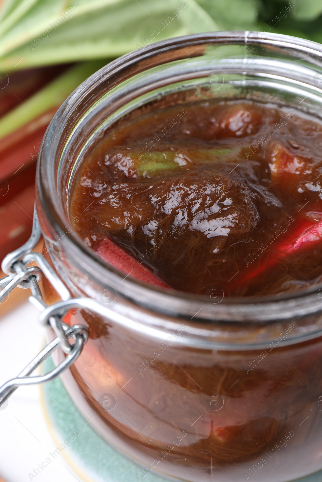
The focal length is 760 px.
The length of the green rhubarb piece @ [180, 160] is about 30 millimeters.
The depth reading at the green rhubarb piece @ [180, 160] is 216 millimeters.
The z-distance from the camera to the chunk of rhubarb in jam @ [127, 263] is 184 millimeters.
